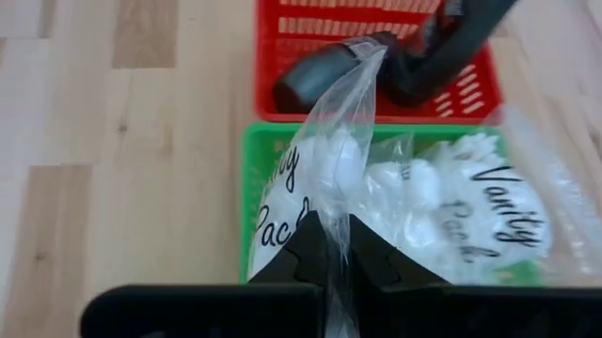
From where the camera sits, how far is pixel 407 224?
0.15 m

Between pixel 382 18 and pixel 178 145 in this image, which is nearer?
pixel 178 145

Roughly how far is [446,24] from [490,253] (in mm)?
126

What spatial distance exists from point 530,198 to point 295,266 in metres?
0.14

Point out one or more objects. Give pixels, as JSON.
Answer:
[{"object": "red tray", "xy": [275, 56]}, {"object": "clear bag", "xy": [324, 169]}]

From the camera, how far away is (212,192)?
208 mm

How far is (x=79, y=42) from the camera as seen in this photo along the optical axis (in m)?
0.23

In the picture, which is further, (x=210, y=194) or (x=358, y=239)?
(x=210, y=194)

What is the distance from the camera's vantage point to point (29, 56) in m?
0.22

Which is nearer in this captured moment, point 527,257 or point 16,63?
point 527,257

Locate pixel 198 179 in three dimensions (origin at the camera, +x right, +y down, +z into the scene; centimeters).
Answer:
(-7.0, 0.6, 20.9)

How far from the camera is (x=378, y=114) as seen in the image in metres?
0.24

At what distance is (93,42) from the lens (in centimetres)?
23.0

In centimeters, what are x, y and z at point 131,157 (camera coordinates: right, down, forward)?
(-11.6, -0.9, 20.8)

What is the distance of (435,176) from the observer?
16.6 cm

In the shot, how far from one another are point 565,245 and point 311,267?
144mm

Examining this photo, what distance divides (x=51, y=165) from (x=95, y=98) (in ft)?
0.18

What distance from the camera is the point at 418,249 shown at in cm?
15.3
